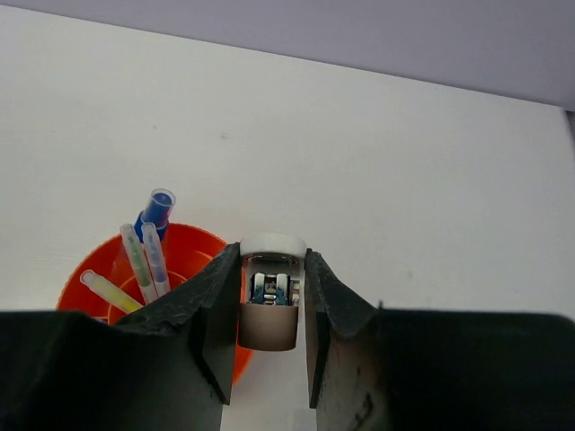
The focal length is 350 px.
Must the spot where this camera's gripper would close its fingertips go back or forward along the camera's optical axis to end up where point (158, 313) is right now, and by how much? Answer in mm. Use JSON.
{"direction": "back", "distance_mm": 73}

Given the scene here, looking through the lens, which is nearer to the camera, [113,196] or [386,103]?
[113,196]

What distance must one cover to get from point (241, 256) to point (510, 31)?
504 mm

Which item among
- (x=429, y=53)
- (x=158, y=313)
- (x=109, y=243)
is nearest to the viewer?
(x=158, y=313)

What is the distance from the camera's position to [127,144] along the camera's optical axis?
1.335 feet

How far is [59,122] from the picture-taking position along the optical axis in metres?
0.400

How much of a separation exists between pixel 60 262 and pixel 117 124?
17.0cm

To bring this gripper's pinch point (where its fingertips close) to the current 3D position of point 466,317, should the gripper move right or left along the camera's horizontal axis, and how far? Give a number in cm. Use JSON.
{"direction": "right", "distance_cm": 2.3}

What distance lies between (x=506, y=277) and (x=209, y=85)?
0.450m

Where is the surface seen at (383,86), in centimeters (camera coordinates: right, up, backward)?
(13.9, 19.3, -51.2)

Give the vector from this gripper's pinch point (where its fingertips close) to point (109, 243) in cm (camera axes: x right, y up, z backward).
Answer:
(-13.3, -0.3, -12.4)

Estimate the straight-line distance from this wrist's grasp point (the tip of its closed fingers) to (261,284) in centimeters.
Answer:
4.3

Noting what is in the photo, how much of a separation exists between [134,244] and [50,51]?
1.199ft

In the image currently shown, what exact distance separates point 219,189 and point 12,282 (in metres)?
0.221

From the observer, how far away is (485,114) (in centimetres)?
53.1

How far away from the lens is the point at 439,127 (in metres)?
0.505

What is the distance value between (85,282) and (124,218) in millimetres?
190

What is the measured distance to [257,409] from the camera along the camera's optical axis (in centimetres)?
30.9

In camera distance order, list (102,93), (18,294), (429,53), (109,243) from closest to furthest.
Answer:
(109,243) → (18,294) → (102,93) → (429,53)

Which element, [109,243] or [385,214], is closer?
[109,243]

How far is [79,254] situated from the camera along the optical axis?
1.167ft

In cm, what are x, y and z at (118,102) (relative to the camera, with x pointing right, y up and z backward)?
(-20.5, 14.0, -42.3)

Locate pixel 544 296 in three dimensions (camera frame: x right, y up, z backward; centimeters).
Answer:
(32.5, -9.8, -44.0)

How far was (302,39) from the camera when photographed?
1.551 ft

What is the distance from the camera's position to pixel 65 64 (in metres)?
0.428

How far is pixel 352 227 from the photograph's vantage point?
42.4 cm

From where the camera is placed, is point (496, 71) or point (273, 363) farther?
point (496, 71)
